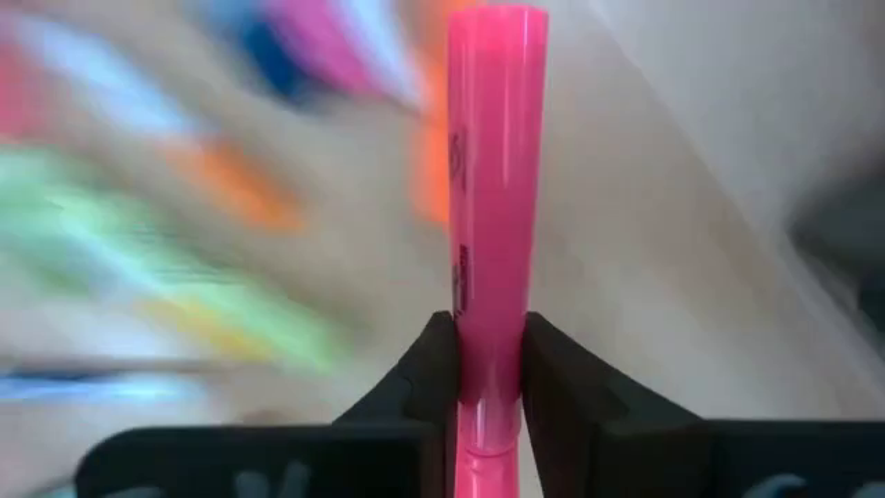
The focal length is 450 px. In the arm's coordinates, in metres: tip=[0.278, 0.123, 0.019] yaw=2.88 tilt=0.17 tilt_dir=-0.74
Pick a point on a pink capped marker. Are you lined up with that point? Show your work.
Pink capped marker: pixel (494, 206)
Going straight down, the gripper lands at: (487, 327)
Gap right in the image: about 0.001 m
Gap up in the image: about 0.033 m
Image right, in the arm's axes = (cos(yaw), sin(yaw)) = (cos(2.88), sin(2.88)) = (-0.966, 0.259)
Image up, in the arm's axes = (-sin(yaw), cos(yaw)) = (-0.259, -0.966)
Move = gap right * image right + gap up * image up = 0.001 * (-0.966, 0.259) + 0.033 * (-0.259, -0.966) = (-0.010, -0.032) m
New position = tip + move = (0.278, 0.123) + (-0.010, -0.032) = (0.268, 0.091) m
Length of the move = sqrt((-0.010)^2 + (-0.032)^2) = 0.034 m
Lined up (within 0.02 m)? 0.034 >= 0.02, so no
